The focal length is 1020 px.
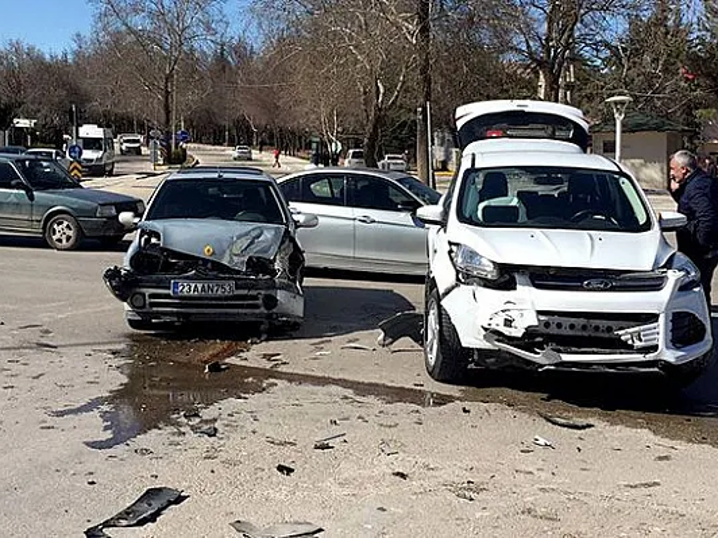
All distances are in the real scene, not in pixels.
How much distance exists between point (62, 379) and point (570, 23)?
26.5 m

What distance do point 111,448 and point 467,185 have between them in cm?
405

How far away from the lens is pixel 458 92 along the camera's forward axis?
31.9 meters

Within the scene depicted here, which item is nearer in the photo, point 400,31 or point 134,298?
point 134,298

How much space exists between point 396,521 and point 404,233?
8.75 meters

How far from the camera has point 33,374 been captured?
27.0 ft

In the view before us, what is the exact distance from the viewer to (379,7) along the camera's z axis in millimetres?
29812

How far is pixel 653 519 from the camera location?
5.03 meters

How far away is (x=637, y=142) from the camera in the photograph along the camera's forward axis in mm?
48456

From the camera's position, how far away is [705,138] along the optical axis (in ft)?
215

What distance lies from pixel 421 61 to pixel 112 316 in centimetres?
1956

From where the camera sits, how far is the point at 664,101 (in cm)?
5060

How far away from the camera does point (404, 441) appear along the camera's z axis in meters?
6.38

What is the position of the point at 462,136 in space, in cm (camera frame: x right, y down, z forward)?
(143, -184, 1407)

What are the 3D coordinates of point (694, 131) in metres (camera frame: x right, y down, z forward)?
(18.92, -7.77, 56.61)

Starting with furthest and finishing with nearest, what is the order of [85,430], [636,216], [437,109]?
[437,109] → [636,216] → [85,430]

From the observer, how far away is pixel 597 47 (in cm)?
3320

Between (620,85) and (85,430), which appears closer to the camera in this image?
(85,430)

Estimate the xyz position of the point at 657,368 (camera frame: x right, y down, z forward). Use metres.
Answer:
(2.05, 0.68, 6.88)

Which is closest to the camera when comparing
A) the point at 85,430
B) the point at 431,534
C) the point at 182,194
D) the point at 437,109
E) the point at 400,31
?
the point at 431,534

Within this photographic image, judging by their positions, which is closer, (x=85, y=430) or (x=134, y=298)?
(x=85, y=430)

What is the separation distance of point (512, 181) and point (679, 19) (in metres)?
34.8

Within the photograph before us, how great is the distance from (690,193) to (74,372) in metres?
5.64
